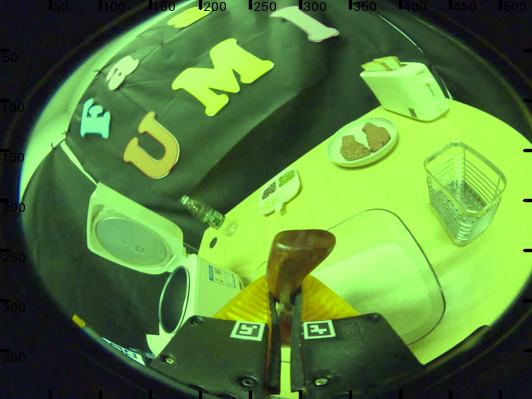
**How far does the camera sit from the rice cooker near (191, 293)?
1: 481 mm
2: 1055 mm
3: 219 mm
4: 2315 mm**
3

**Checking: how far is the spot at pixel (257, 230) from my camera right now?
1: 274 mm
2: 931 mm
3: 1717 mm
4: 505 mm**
4

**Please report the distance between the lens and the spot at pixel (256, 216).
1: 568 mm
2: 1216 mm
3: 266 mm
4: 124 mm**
1

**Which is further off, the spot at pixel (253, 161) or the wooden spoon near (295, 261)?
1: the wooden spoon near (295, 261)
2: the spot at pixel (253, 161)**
2

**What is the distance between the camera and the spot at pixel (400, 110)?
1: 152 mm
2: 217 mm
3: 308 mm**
3

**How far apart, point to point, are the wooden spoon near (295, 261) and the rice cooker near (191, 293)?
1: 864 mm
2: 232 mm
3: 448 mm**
2

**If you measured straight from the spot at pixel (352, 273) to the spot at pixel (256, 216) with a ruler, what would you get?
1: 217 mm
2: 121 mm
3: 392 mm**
3

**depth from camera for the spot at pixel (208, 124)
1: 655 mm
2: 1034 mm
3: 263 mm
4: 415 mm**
1

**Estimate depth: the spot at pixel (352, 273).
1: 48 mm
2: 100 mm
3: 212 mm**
3

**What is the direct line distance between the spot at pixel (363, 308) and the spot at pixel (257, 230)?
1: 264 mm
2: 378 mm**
2

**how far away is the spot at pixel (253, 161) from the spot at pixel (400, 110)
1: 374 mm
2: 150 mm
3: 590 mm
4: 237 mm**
3

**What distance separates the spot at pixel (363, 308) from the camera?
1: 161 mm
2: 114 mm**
1

